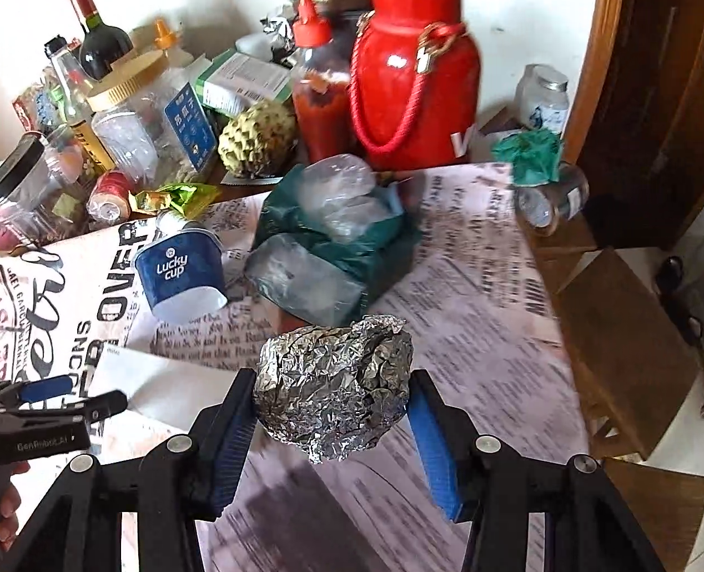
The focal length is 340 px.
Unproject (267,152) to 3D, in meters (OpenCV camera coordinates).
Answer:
(-0.077, -0.123, 0.292)

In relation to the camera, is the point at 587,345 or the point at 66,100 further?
the point at 587,345

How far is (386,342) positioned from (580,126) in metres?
0.773

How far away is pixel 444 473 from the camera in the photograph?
71mm

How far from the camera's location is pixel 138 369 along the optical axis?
0.221 m

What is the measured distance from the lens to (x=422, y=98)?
20.8 centimetres

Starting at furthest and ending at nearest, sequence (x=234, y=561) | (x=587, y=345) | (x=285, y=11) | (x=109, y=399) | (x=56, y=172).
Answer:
(x=587, y=345) → (x=285, y=11) → (x=56, y=172) → (x=109, y=399) → (x=234, y=561)

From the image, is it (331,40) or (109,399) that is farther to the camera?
(331,40)

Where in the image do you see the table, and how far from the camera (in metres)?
[478,282], 0.241 metres

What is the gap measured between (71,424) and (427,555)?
0.724 ft

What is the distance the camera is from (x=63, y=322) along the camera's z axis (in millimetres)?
263

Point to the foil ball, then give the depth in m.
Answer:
(334,385), 0.099 m

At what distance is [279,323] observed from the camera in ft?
0.793

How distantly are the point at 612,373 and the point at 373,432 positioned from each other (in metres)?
0.543

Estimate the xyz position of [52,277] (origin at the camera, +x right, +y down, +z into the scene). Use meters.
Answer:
(-0.353, -0.012, 0.289)

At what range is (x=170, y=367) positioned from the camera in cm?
22.1

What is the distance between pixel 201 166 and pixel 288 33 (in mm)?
259

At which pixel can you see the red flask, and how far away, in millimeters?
(415, 66), 192 millimeters

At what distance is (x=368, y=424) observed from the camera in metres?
0.100

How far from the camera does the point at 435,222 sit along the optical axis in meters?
0.274
